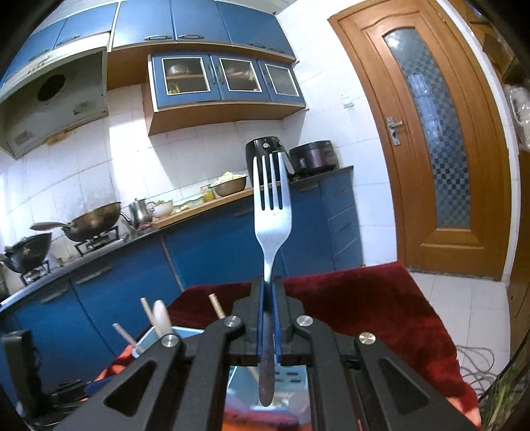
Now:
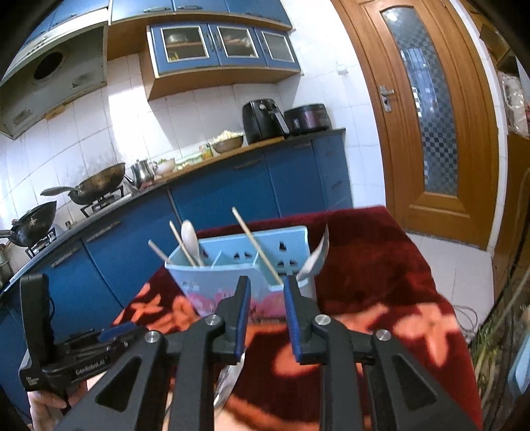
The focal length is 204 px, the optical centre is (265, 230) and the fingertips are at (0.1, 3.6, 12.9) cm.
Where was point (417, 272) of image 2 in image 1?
[441, 358]
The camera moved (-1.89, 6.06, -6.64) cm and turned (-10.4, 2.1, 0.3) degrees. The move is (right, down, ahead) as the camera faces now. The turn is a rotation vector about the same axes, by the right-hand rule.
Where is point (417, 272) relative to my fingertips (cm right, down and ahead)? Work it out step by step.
Match in image 1: (441, 358)
Lens distortion: too large to triangulate
Estimated depth ≈ 23.4 cm
Right of the camera ≈ 22.3 cm
Down from the camera ≈ 6.3 cm
Offset = (right, down, depth) − fingertips = (22.3, 6.3, 23.4) − (0.1, 3.6, 12.9) = (22.2, 2.7, 10.5) cm
Would closing now pinch that exact spot? no
